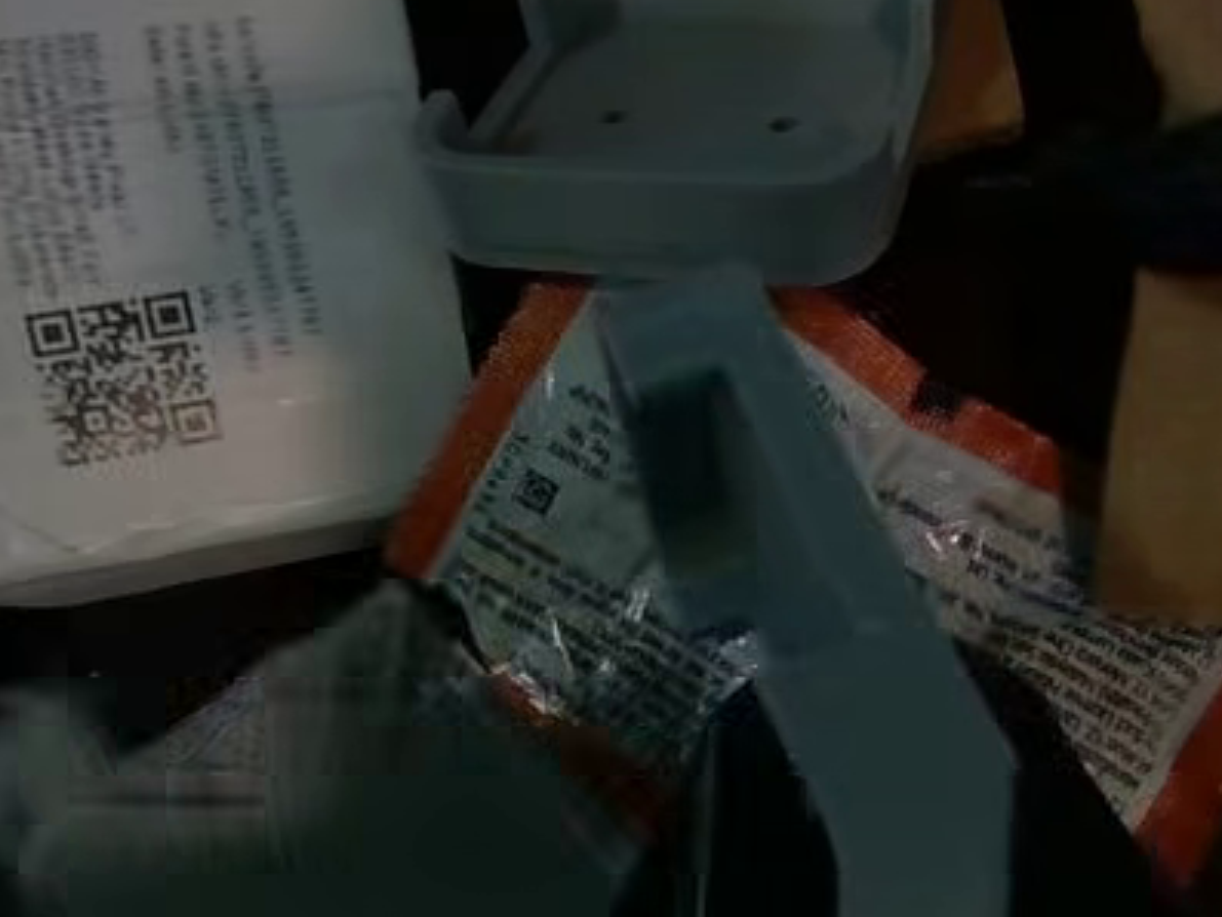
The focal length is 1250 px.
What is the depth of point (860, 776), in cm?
7.2
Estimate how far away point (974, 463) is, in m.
0.144
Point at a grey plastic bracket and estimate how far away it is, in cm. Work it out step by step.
Pixel: (672, 4)
Edge pixels: (523, 8), (931, 47)
Apparent size = √((931 - 523)² + (47 - 8)²) = 410 px
True size ≈ 5.3 cm
Distance = focal length × true size / apparent size = 1250 × 5.3 / 410 = 16.2 cm
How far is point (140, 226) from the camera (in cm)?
14.3
